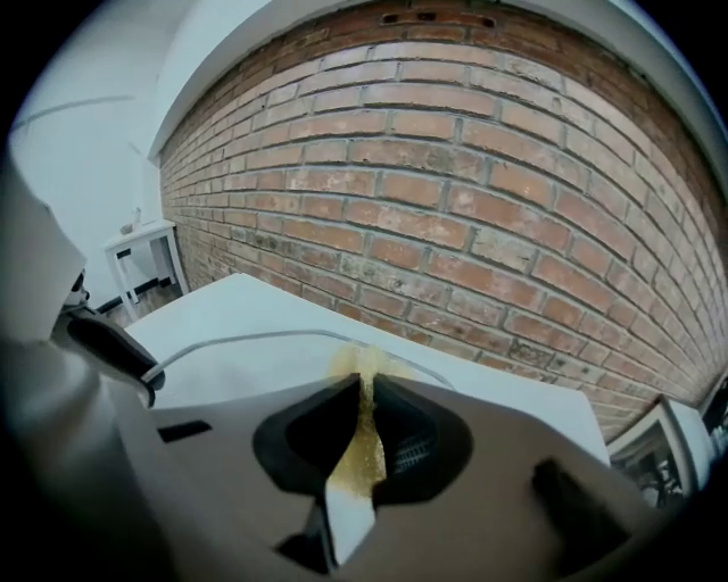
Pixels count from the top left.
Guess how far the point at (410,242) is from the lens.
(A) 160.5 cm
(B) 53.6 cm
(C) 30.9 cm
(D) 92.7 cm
C
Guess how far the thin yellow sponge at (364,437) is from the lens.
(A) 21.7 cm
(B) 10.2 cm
B
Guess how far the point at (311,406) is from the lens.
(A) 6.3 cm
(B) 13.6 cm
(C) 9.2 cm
A
